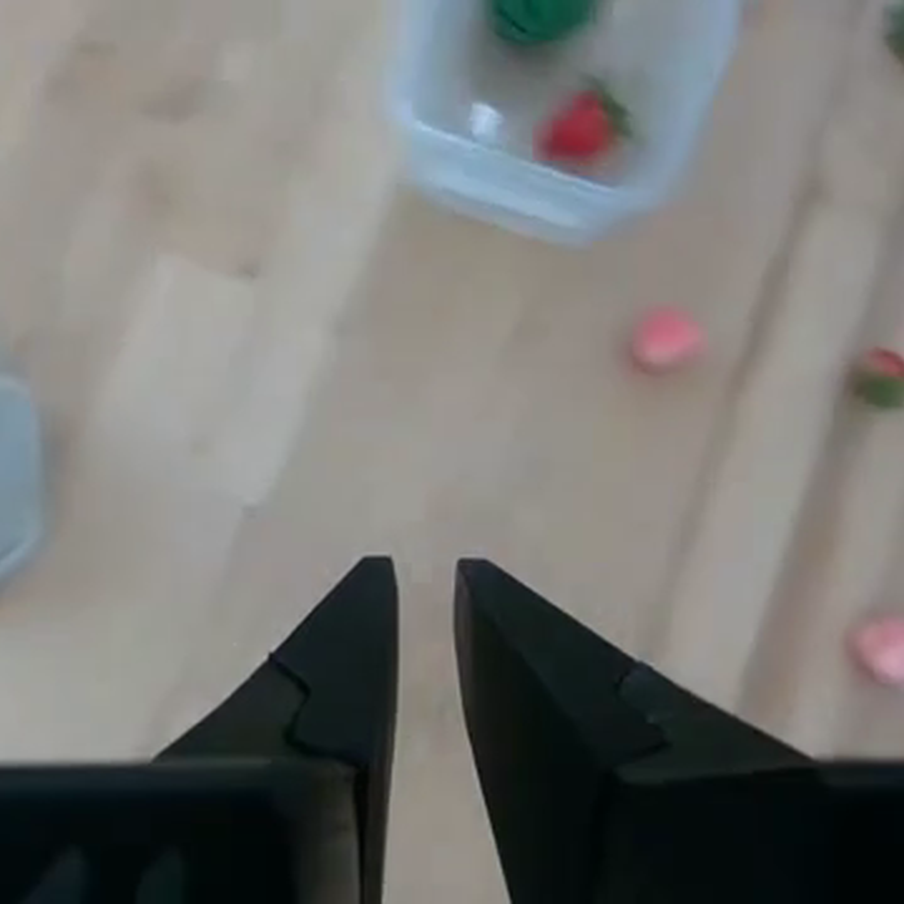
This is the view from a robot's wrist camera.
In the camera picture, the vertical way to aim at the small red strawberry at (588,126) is up.
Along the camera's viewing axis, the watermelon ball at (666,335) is 37.0 centimetres out.
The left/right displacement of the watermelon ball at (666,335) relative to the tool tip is 13.0 centimetres right.
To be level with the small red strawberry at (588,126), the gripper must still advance 31.6 centimetres.
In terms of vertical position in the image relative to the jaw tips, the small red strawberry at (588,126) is further up.
